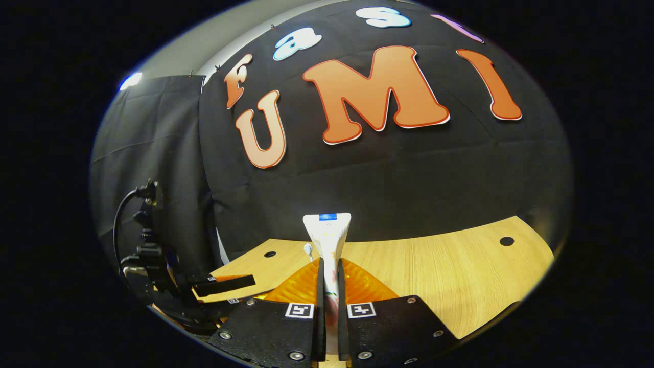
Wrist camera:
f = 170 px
Input: Out of the toothpaste at (327,237) and the point at (287,90), which is closer in?
Output: toothpaste at (327,237)
Input: Distance, the toothpaste at (327,237) to the point at (335,192) in m? No need to be exact. Digits only.
Output: 0.36
Input: How much larger is the depth of the point at (244,272) than that of the point at (402,100) in m? No need to be exact. Digits only.
Output: 0.11
Input: Which one's nearer, the point at (204,246) or the point at (335,192)?
Output: point at (335,192)
Input: Give me the range from the camera to the point at (404,205). (Unit: m) No need to be exact. Digits only.
Output: 0.42
Input: Depth to the point at (286,269), please. (Unit: m) No need to be exact. Digits only.
Output: 0.44
Input: In three-dimensional space, how far apart are the point at (204,246) and the point at (404,205) in m? No need to be exact. Digits only.
Output: 0.99
Input: Estimate the real-world distance between the point at (287,90) and the point at (286,269). (Unit: m) No need to be exact. Digits only.
Output: 0.66
